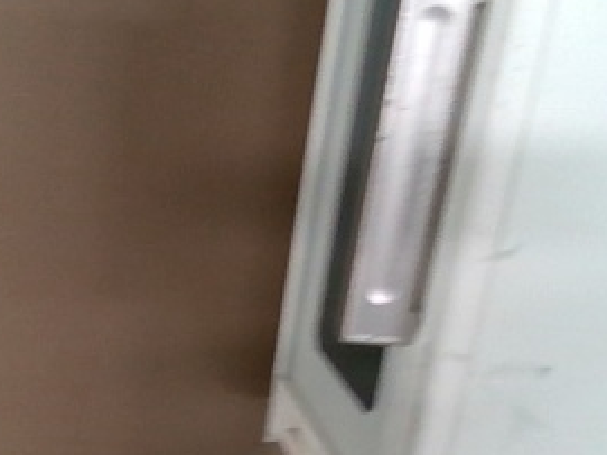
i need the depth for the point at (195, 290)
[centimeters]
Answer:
48.7 centimeters.
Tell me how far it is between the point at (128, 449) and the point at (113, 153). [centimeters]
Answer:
17.7 centimeters.
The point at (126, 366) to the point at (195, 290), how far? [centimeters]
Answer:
6.0 centimeters.
